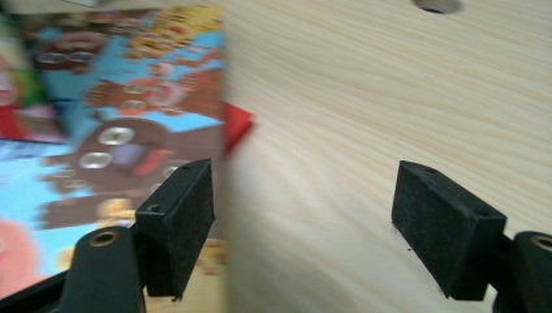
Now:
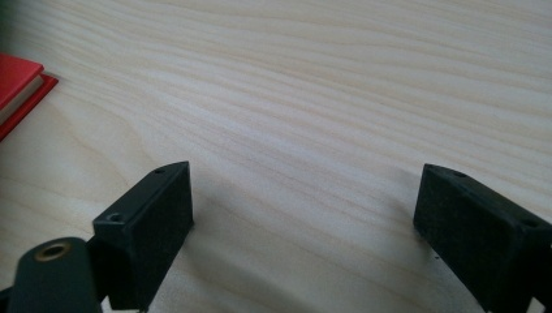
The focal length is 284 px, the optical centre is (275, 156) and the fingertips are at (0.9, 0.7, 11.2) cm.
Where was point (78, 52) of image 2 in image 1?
[269, 107]
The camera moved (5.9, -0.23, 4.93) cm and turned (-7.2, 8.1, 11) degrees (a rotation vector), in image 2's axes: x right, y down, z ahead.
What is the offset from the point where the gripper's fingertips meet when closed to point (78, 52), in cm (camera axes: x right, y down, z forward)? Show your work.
Same point in image 1: (269, 107)
Lens distortion: small
Without the rotation = (269, 107) rotated by (7.2, -8.1, -11) degrees = (215, 74)
Disparity in x = 215 - 78 = 137 px
Pixels from centre = 215 - 275 = -60 px
Depth = (focal length × move right - pixels from centre × move ahead) / disparity = (284 × 5.9 - (-60) × 4.93) / 137 = (1675.6 - (-295.8)) / 137 = 1971.4 / 137 = 14.4 cm
Right of the camera = (x - centre x) × depth / focal length = (78 - 275) × 14.4 / 284 = -10.0 cm
Down from the camera = (y - centre y) × depth / focal length = (52 - 156) × 14.4 / 284 = -5.3 cm
From the fingertips = (right, down, depth) - fingertips = (-10.0, -5.3, 14.4) - (0.9, 0.7, 11.2) = (-10.9, -6.0, 3.2) cm
Would the fingertips close on that exact spot? no
